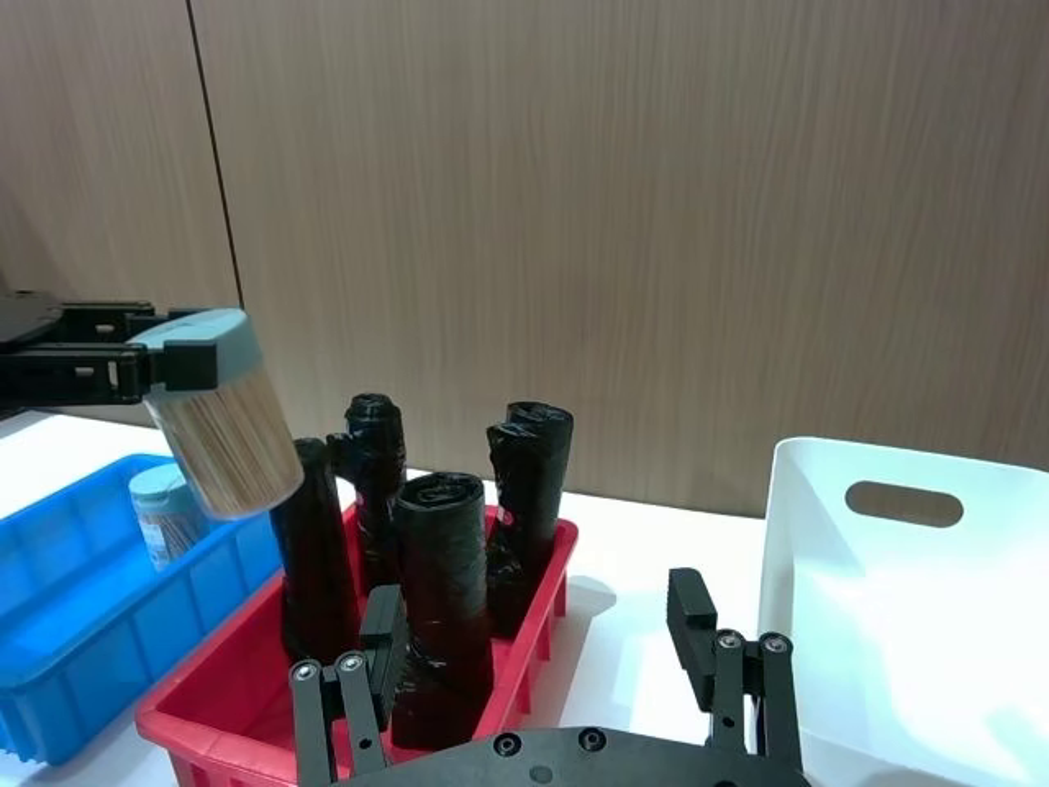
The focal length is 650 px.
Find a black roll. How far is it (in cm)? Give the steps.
Position in the image: (318, 605)
Edges: (280, 554), (346, 548)
Size in pixels = √((346 − 280)² + (554 − 548)²) = 66 px
True size ≈ 3.8 cm
Depth = focal length × true size / size in pixels = 650 × 3.8 / 66 = 37.4 cm
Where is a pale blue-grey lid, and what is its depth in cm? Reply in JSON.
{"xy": [223, 327], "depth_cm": 25.8}
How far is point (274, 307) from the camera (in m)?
0.692
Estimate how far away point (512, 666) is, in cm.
34.8
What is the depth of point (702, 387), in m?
0.582
